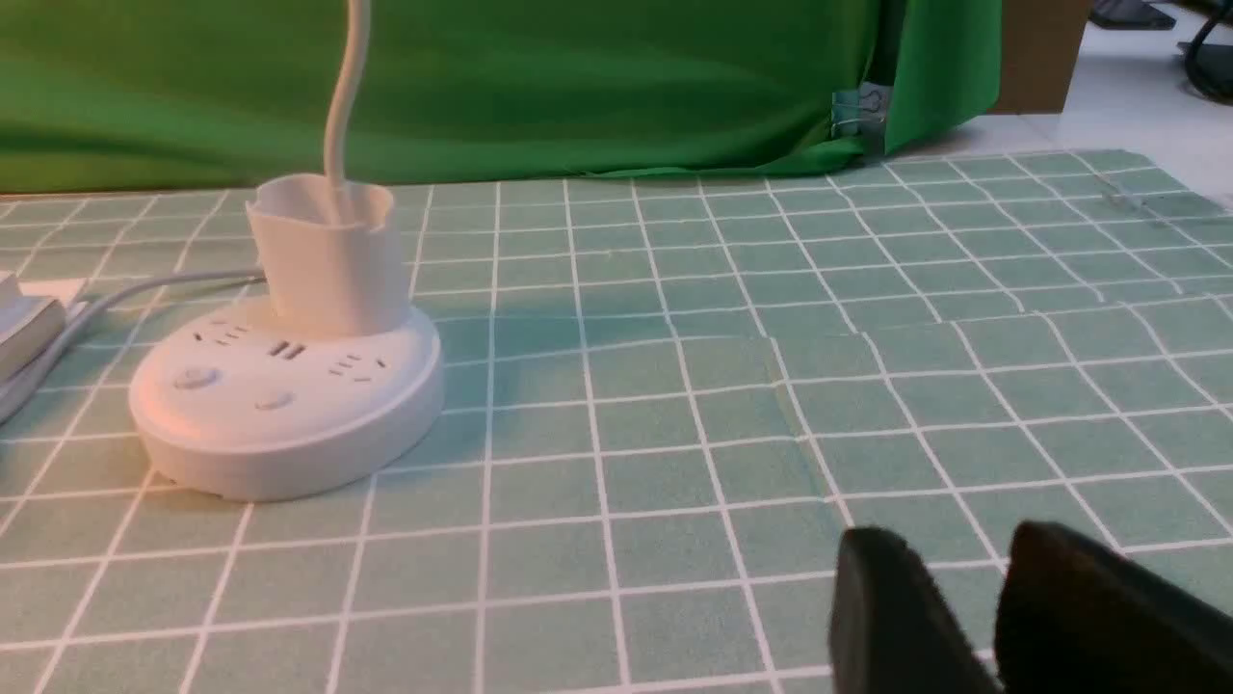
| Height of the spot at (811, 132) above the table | 0.025 meters |
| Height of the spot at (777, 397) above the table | 0.000 meters |
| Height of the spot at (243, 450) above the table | 0.026 meters |
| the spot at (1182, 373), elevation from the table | 0.000 meters |
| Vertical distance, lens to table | 0.252 meters |
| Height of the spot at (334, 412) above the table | 0.029 meters |
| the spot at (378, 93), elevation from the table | 0.060 meters |
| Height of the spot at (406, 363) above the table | 0.029 meters |
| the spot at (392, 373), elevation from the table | 0.029 meters |
